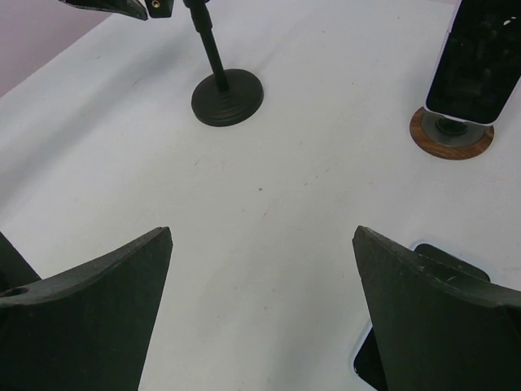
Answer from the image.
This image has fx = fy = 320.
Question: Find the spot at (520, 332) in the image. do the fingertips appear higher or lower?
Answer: higher

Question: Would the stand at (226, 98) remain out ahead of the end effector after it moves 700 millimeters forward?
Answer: no

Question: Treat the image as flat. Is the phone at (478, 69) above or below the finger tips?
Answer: above

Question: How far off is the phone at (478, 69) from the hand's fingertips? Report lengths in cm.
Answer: 28.8 centimeters

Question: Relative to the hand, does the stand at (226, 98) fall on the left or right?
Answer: left

